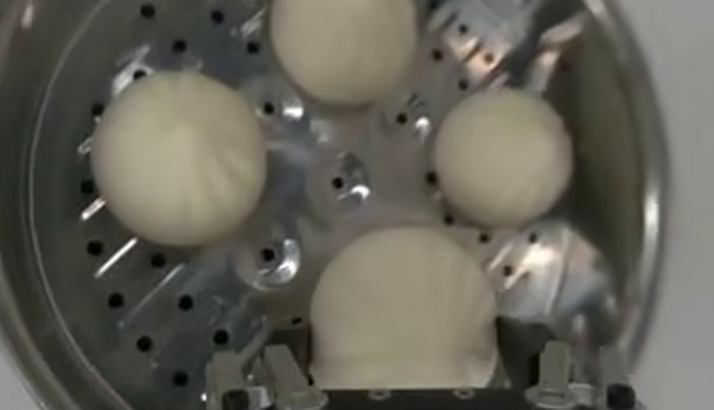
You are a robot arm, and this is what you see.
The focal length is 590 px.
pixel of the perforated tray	(253, 247)
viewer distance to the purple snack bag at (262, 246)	no purple snack bag in view
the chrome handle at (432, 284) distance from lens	not found
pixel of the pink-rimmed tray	pink-rimmed tray not found
